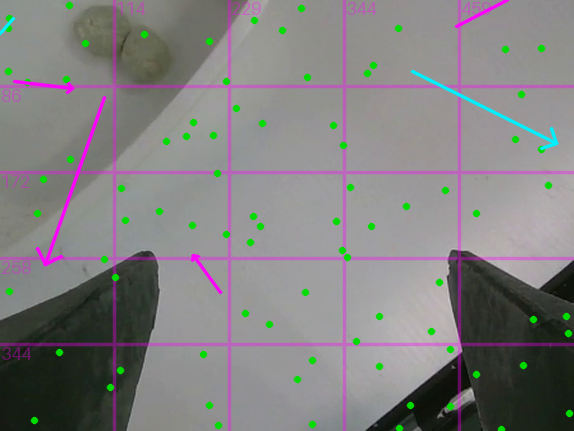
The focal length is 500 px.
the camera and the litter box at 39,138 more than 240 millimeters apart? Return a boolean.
true
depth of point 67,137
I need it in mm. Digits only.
324
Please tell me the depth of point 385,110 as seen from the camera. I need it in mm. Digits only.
312
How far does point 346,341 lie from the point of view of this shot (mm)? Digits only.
329
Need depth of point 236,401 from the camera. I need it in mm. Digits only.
338
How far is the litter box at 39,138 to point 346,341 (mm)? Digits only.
241
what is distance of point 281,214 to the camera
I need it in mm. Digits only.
323
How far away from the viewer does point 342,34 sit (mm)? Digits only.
309
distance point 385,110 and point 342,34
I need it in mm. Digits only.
55
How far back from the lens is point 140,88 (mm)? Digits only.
317
